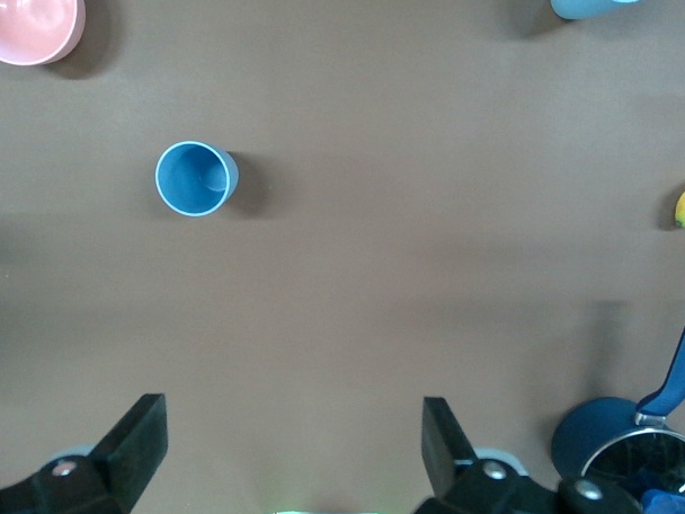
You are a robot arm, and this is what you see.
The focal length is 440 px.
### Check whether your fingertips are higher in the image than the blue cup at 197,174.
No

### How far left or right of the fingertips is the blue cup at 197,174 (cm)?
Left by 14.9 cm

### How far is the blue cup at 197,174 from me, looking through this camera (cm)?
54.9 cm

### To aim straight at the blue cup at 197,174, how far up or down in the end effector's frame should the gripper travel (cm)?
Up by 10.8 cm

